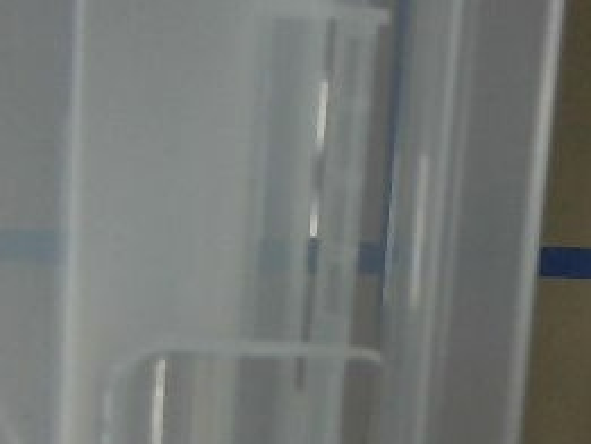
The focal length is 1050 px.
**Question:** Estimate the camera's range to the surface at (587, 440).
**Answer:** About 342 millimeters

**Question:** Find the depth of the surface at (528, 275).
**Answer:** About 330 millimeters

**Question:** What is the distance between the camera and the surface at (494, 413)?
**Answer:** About 339 millimeters

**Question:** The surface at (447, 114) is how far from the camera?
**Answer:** About 320 millimeters

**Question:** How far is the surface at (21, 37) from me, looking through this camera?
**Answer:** About 311 millimeters

